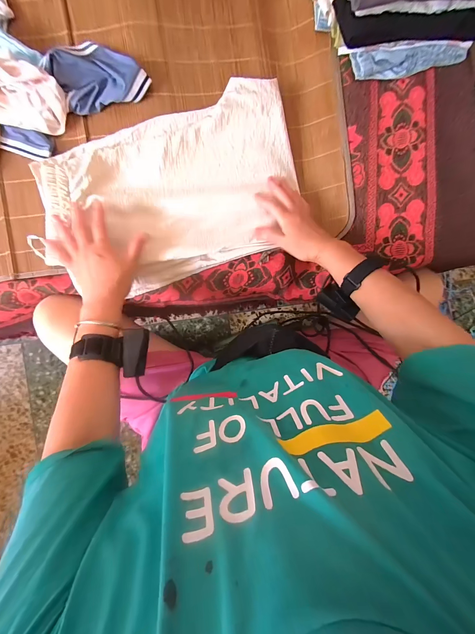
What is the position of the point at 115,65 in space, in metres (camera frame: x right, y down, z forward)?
(-0.209, -0.432, 0.445)

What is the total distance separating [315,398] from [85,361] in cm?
28.9

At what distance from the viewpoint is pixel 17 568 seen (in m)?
0.187

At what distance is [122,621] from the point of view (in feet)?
0.458

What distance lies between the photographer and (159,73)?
46.8 centimetres

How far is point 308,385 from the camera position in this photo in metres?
0.278

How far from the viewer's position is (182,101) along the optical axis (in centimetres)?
47.8

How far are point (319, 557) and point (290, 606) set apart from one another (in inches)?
0.98

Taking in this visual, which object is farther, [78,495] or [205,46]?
[205,46]

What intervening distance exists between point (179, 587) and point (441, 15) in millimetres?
794

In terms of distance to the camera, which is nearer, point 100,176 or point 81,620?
point 81,620

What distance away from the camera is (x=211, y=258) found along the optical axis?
470 mm

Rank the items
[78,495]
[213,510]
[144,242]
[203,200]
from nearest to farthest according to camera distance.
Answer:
1. [213,510]
2. [78,495]
3. [144,242]
4. [203,200]

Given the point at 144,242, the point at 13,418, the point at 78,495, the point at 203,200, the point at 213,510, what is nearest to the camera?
the point at 213,510

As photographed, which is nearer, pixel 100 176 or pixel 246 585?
pixel 246 585

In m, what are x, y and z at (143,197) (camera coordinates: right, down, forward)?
(-0.164, -0.208, 0.453)

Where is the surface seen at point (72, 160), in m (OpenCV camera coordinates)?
(-0.281, -0.267, 0.440)

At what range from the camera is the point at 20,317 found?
0.511m

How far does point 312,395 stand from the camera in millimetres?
264

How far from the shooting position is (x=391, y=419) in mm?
213

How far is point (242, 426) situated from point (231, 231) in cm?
34.4

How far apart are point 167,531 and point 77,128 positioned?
2.014 ft

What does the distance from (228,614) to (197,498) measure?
6.7 centimetres
